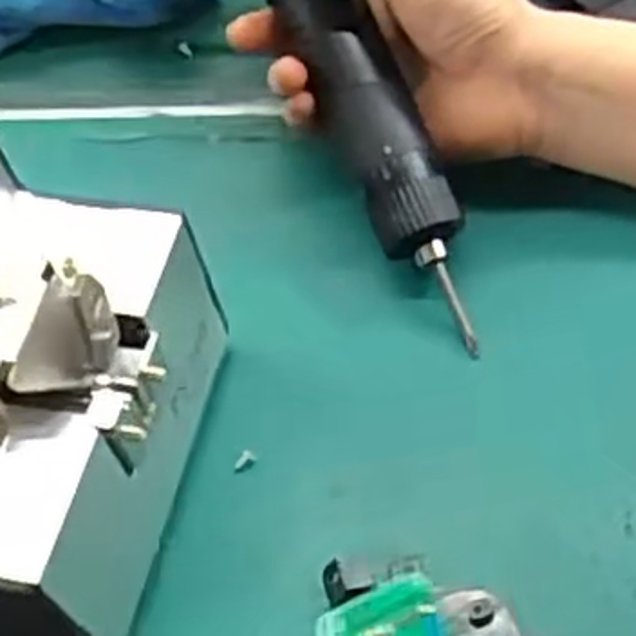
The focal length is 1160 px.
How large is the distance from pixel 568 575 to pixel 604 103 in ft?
0.56

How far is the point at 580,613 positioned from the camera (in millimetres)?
372

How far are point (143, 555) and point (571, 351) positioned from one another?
0.17m

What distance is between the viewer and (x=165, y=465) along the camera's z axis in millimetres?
400

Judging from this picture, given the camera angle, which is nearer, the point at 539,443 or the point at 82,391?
the point at 82,391

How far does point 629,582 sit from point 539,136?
16.7 centimetres

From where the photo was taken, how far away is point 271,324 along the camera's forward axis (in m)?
0.45

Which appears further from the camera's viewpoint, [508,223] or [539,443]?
[508,223]

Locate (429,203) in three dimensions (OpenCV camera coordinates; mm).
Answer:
(41, -42, 425)

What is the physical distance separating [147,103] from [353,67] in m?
0.12

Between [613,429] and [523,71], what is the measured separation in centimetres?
13.5

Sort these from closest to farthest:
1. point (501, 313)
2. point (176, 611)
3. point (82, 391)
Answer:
point (82, 391)
point (176, 611)
point (501, 313)

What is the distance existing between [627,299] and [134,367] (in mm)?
186

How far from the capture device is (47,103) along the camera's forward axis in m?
0.53

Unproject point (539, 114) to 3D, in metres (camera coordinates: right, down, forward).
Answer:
(0.084, -0.077, 0.429)

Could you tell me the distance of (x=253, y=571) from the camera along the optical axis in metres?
0.40

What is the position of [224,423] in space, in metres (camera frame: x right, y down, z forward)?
(-0.033, 0.037, 0.428)

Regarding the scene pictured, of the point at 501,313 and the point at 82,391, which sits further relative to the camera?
the point at 501,313

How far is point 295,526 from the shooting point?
1.315 feet

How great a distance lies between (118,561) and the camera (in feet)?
1.29

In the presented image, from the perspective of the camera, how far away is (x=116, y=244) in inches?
15.06

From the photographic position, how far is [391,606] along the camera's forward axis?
1.017 ft

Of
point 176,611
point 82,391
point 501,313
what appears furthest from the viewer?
point 501,313
